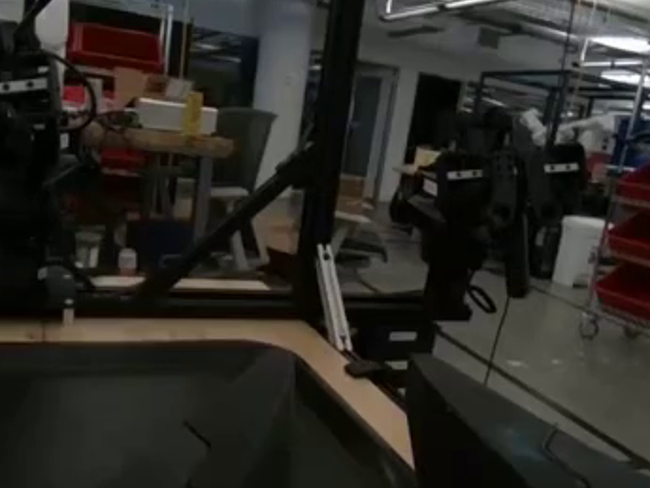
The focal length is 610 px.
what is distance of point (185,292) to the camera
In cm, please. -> Approximately 75.4 cm.
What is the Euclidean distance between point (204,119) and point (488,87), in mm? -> Just about 3344 mm.
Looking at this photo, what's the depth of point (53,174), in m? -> Estimated at 0.653 m.
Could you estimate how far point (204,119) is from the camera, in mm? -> It's 2191 mm away.
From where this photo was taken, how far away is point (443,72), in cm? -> That's 485.9 cm.
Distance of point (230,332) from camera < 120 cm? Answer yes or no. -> Yes
